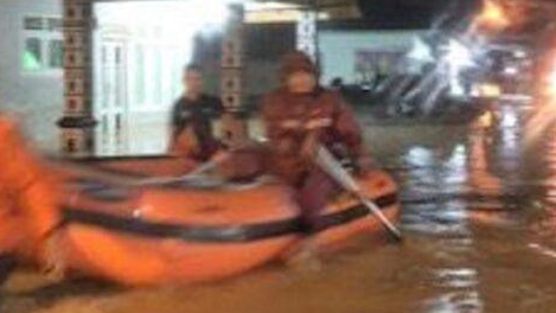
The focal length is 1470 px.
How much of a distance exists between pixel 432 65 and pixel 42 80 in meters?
25.5

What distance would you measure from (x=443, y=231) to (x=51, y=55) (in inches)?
537

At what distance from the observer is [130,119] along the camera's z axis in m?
28.9

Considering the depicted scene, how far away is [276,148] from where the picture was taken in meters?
11.8

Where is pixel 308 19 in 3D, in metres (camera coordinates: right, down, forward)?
(0.69, -3.06, 33.02)

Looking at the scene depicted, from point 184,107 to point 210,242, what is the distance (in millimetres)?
2854

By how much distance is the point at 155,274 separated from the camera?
10173mm

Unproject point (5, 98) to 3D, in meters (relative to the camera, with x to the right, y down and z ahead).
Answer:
(-4.59, -0.97, 24.64)

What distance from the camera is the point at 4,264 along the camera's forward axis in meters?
8.32

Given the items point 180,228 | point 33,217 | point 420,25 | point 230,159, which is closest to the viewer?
point 33,217

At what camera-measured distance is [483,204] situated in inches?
642

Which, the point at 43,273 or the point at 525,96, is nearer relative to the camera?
the point at 43,273

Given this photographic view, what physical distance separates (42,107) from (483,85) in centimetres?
2777

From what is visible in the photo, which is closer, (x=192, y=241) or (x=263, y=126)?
(x=192, y=241)

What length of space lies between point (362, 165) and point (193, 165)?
1444 mm

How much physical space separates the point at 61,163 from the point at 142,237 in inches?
41.2

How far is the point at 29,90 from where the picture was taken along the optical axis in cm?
2540

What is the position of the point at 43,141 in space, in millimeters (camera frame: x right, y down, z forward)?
(-4069, -255, 25406)

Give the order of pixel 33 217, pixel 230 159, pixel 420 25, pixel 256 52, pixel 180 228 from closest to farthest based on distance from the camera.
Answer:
1. pixel 33 217
2. pixel 180 228
3. pixel 230 159
4. pixel 256 52
5. pixel 420 25

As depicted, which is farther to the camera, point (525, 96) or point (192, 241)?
point (525, 96)

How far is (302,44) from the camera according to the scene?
33968 millimetres

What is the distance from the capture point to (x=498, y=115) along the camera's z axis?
125 ft

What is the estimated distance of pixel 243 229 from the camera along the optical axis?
10.5 metres
